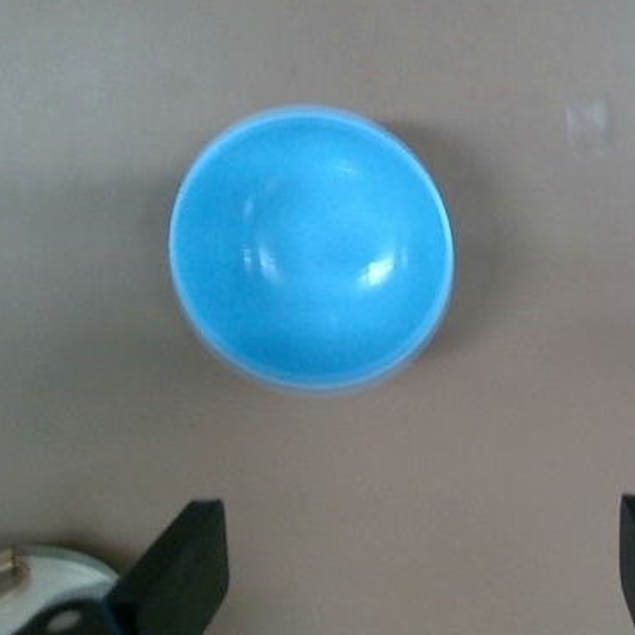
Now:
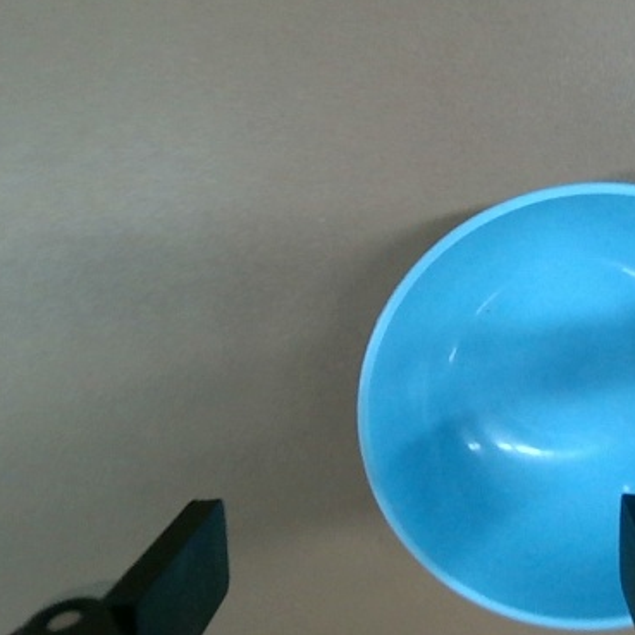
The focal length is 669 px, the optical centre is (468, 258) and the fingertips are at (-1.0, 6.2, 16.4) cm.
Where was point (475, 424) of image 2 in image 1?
[254, 256]
